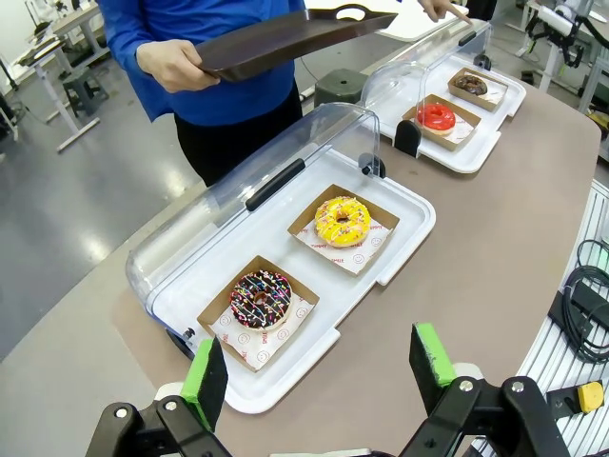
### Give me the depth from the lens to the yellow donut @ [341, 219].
57.9 cm

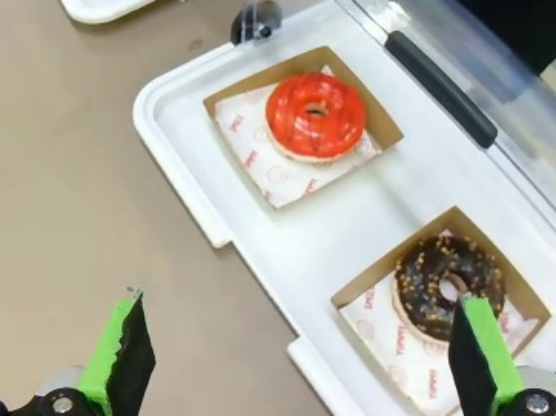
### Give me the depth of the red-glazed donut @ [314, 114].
50.6 cm

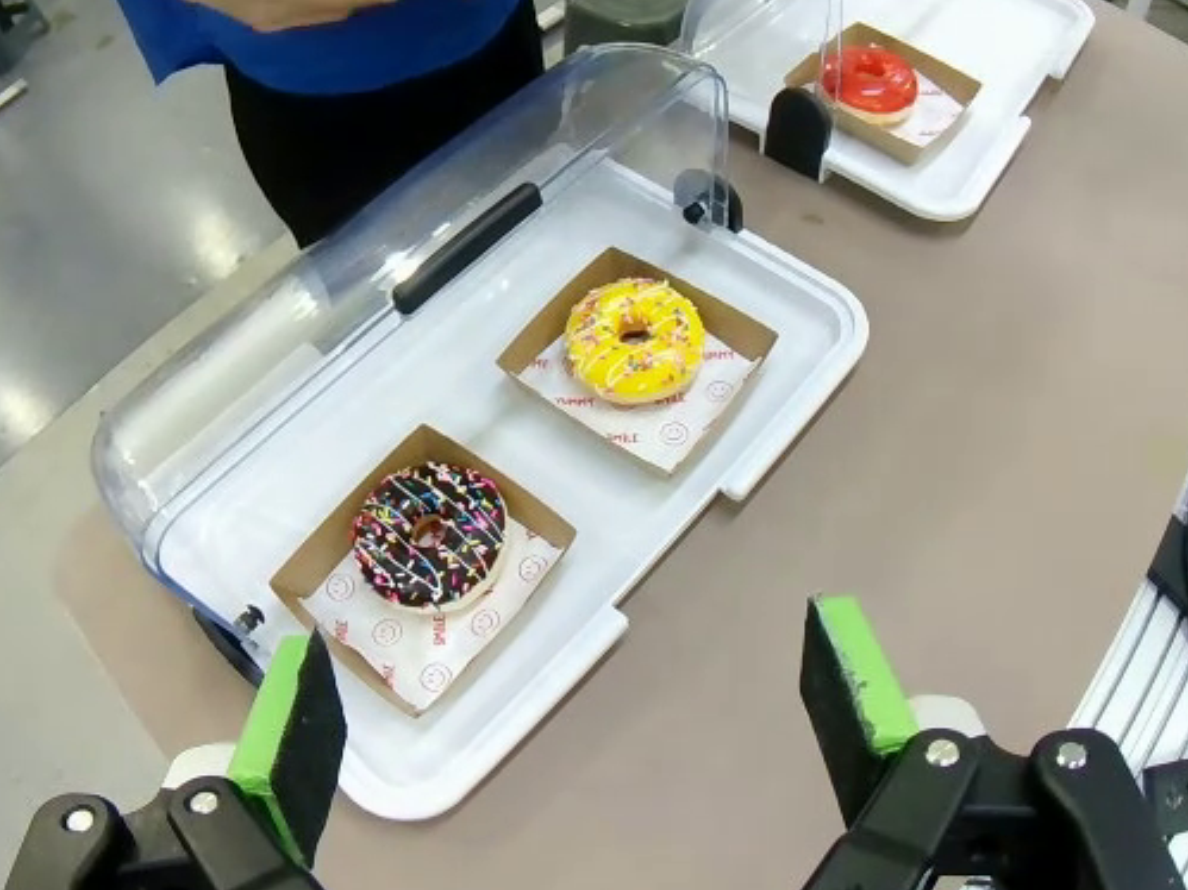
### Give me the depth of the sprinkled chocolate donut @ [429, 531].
49.7 cm

